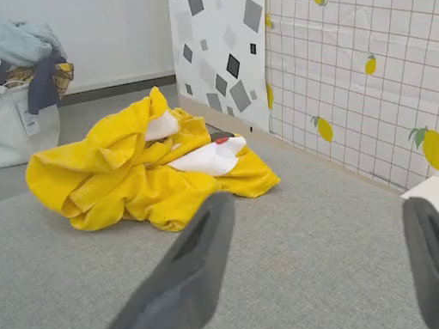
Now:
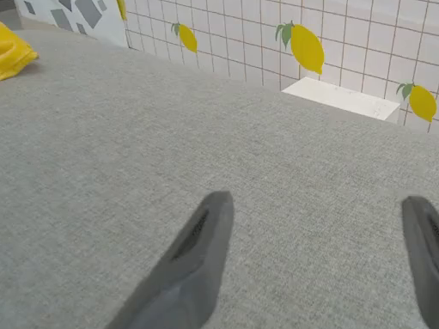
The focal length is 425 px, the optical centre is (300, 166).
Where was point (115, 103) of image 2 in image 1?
[345, 228]
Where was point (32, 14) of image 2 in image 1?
[189, 94]
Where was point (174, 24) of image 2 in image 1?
[315, 117]
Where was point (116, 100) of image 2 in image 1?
[345, 225]
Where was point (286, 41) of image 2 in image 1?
[418, 143]
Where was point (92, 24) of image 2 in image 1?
[241, 109]
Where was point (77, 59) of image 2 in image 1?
[297, 179]
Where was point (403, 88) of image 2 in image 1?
out of view
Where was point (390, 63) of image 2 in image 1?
out of view
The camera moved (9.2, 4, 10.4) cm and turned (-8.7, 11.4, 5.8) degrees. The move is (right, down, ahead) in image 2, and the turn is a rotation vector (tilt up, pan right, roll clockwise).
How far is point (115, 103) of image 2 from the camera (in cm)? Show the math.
Match in image 1: (345, 228)
Lens distortion: small
Without the rotation = (345, 228) rotated by (8.7, -11.4, -5.8) degrees = (263, 162)
Shift in x = 263 − 115 = 148 px
Pixels from centre = 263 − 300 = -37 px
Depth = (focal length × move right − pixels from centre × move ahead) ÷ shift = (425 × 9.2 − (-37) × 10.4) ÷ 148 = (3910 − (-384.8)) ÷ 148 = 4294.8 ÷ 148 = 29.0 cm
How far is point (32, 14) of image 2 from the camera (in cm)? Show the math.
Match in image 1: (189, 94)
Lens distortion: too large to triangulate
Depth by eye ≈ 134.7 cm
